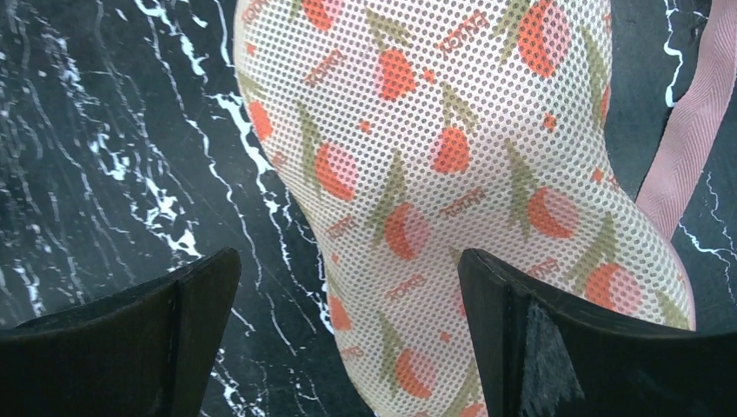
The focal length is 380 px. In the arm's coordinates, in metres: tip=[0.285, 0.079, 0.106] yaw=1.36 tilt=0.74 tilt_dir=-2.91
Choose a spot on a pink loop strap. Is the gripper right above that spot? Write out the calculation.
Pink loop strap: pixel (700, 110)
Spot straight below the gripper: (380, 230)
Offset right in the image ≈ 0.141 m
Offset up in the image ≈ 0.059 m
Image right, in the arm's axes = (cos(yaw), sin(yaw)) = (cos(1.36), sin(1.36)) = (0.209, 0.978)
Image up, in the arm's axes = (-sin(yaw), cos(yaw)) = (-0.978, 0.209)
Move = offset right × image right + offset up × image up = 0.141 × (0.209, 0.978) + 0.059 × (-0.978, 0.209) = (-0.028, 0.150) m
Target = tip + move = (0.285, 0.079) + (-0.028, 0.150) = (0.257, 0.229) m
Distance to move = √((-0.028)² + 0.150²) = 0.153 m
Lined up (within 0.02 m)? 0.153 ≥ 0.02, so no
